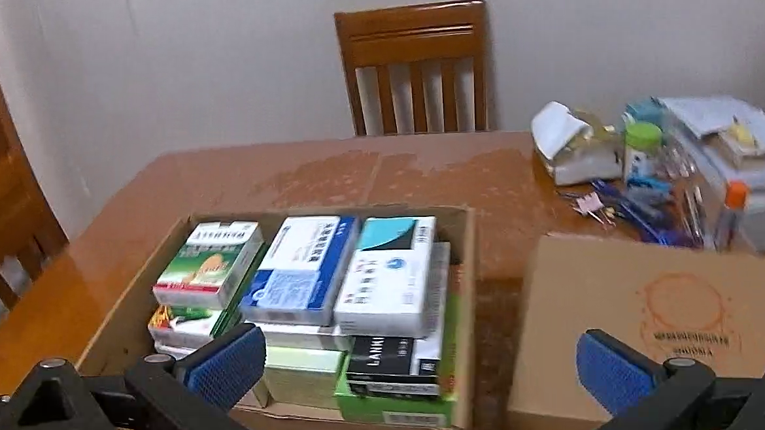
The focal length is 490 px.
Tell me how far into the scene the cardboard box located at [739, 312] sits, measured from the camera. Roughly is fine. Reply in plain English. About 366 mm from the camera.
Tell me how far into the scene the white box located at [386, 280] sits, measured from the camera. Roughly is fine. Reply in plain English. About 353 mm from the camera.
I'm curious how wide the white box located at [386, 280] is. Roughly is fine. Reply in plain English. 62 mm, roughly.
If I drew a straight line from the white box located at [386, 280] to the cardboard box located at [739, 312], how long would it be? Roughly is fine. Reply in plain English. 315 mm
